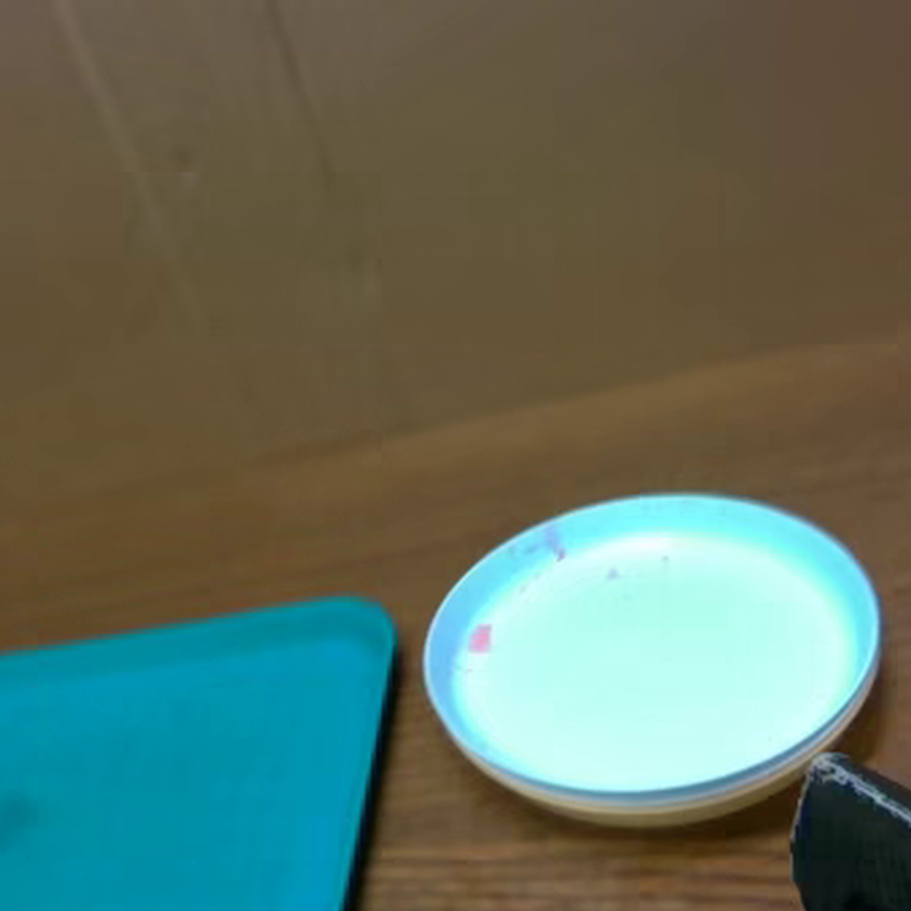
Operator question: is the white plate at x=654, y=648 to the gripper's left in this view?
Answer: Nope
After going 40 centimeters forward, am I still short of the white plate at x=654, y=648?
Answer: Nope
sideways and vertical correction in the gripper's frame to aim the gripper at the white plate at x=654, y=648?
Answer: Right 12.3 centimeters and down 15.8 centimeters
